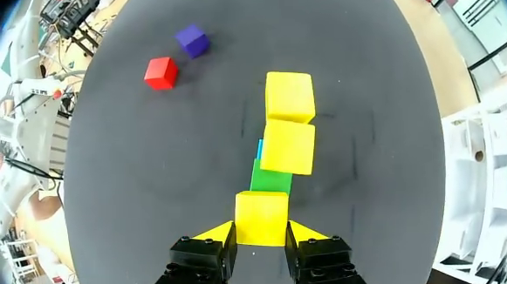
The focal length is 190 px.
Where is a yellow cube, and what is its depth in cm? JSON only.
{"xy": [262, 218], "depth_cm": 9.5}
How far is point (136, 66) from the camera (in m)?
0.202
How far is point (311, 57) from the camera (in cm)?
21.5
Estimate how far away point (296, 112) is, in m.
0.111
